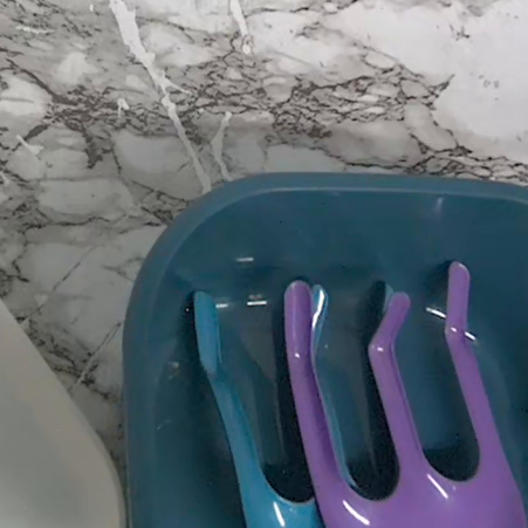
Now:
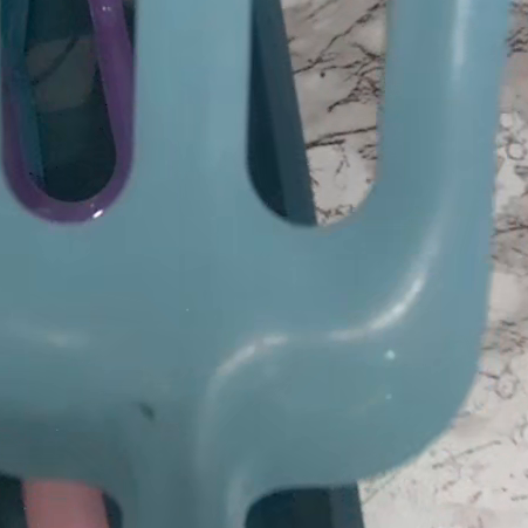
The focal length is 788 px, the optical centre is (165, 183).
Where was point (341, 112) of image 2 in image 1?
out of view
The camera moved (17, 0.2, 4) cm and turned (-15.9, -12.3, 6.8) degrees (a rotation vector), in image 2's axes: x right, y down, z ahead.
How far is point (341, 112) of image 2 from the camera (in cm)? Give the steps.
In image 1: out of view, so can't triangulate
Estimated depth ≈ 21.2 cm
